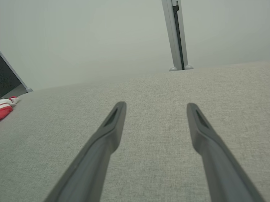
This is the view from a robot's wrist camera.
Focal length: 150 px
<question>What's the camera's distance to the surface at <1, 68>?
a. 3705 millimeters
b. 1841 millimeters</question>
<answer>b</answer>
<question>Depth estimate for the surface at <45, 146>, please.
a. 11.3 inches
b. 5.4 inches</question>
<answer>a</answer>
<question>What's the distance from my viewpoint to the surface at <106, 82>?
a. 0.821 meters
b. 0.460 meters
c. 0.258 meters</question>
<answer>b</answer>
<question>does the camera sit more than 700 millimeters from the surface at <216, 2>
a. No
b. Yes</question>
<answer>a</answer>
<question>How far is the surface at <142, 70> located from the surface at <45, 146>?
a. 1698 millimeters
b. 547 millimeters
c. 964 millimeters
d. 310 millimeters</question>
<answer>b</answer>
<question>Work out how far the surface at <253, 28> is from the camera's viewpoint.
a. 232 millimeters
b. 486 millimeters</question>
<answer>b</answer>
